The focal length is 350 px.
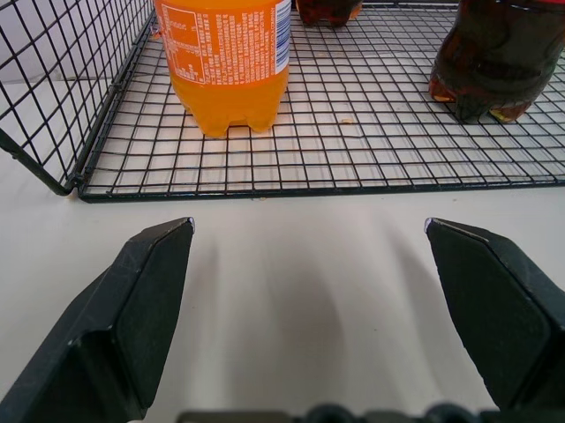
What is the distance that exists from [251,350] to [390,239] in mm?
74

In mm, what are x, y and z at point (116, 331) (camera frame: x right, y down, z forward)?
(-28, 21, 59)

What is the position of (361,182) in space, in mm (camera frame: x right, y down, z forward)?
(38, -14, 168)

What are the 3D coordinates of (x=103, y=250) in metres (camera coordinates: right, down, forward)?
(-0.071, 0.016, 0.140)

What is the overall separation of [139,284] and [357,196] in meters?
0.119

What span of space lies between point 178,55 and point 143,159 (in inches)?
2.13

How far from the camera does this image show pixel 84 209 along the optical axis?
0.154 meters

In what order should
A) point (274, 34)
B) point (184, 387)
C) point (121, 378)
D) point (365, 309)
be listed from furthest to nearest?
point (274, 34) > point (365, 309) > point (184, 387) > point (121, 378)

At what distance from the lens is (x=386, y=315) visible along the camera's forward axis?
125 millimetres

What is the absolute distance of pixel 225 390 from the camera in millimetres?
106

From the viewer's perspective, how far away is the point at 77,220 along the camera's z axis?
0.492 feet

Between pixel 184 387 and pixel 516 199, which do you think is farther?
pixel 516 199

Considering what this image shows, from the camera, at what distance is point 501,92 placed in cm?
18.9

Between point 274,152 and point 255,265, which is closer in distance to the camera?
point 255,265

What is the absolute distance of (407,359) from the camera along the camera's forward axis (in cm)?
11.4

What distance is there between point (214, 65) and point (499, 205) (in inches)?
5.84

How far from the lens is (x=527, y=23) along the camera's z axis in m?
0.163

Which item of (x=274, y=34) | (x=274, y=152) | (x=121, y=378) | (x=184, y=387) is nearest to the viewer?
(x=121, y=378)

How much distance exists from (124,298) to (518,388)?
7.5 cm

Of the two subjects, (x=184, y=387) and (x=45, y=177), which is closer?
(x=184, y=387)

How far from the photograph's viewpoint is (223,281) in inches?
5.20

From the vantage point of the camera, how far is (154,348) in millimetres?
73

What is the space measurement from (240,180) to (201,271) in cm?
5.3
